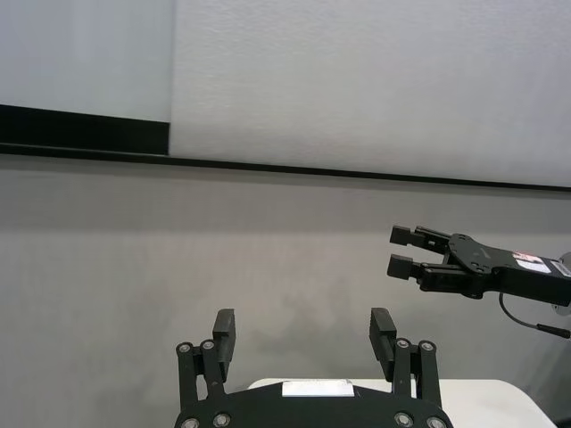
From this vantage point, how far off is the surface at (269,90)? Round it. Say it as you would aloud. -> fifty centimetres
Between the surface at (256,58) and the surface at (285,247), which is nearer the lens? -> the surface at (256,58)
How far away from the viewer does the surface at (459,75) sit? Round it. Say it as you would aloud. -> sixty-five centimetres
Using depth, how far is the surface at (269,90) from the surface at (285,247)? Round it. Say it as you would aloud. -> thirty centimetres
